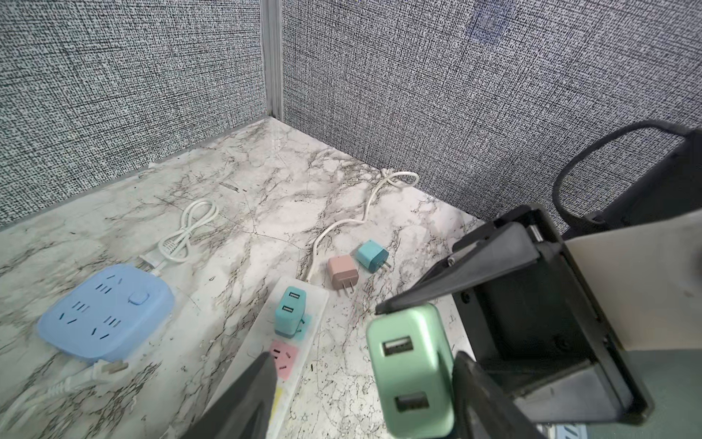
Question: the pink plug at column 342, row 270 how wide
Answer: 4.5 centimeters

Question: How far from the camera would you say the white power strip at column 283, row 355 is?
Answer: 28.6 centimeters

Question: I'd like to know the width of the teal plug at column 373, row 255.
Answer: 5.0 centimeters

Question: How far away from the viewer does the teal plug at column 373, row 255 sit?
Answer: 42.1 centimeters

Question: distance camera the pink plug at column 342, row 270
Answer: 38.7 centimeters

